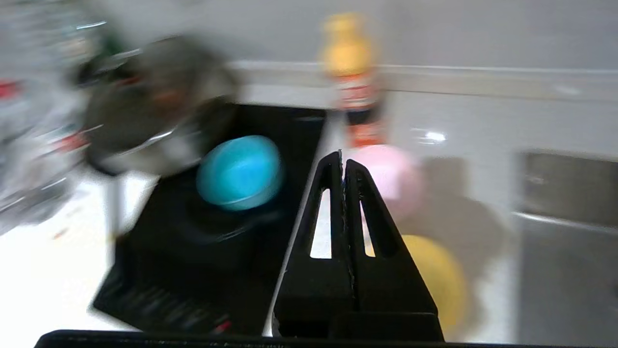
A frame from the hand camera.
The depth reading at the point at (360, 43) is 0.39 m.
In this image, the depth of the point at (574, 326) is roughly 0.34 m.
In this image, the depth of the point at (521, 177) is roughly 0.43 m.
